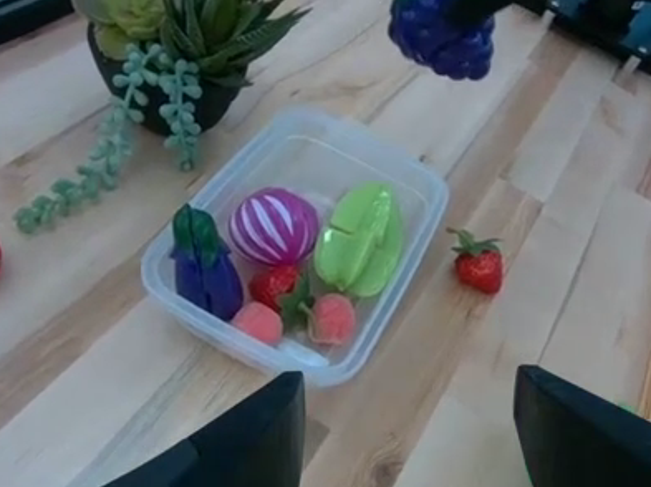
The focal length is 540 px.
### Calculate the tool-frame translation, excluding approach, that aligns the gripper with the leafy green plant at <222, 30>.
3.6 inches left and 3.8 inches up

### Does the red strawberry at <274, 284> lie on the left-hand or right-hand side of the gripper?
Left

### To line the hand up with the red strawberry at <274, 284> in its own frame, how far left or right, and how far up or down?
2.3 inches left and 1.5 inches down

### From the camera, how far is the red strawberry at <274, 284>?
11.7 inches

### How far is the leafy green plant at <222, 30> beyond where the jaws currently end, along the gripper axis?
10.1 inches

